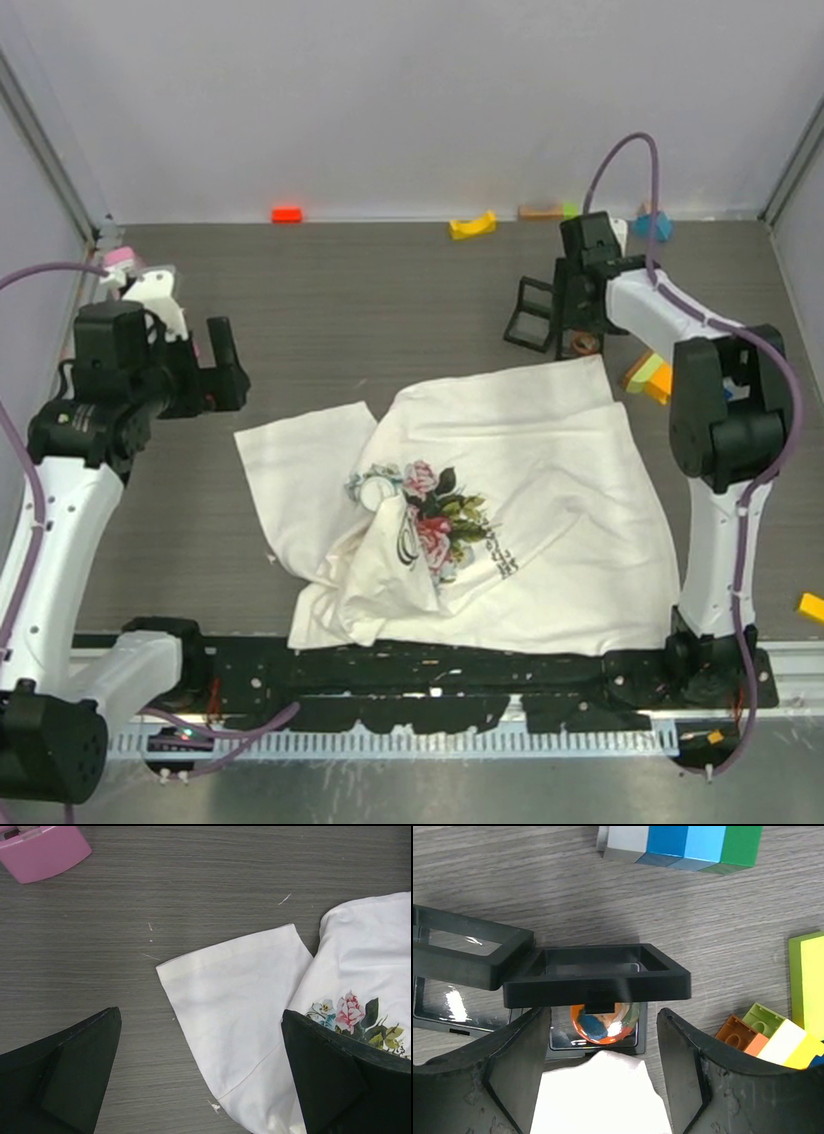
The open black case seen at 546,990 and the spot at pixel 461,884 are eleven centimetres apart.
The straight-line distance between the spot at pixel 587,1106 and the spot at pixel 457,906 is sixteen centimetres.
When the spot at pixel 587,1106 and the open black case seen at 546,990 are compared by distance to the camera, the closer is the open black case seen at 546,990.
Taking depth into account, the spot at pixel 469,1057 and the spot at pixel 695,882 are sixteen centimetres apart.
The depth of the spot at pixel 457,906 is sixteen centimetres.
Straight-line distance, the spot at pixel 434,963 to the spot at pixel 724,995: seventeen centimetres.
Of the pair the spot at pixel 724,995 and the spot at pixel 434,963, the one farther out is the spot at pixel 724,995.
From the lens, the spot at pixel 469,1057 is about eight centimetres away.
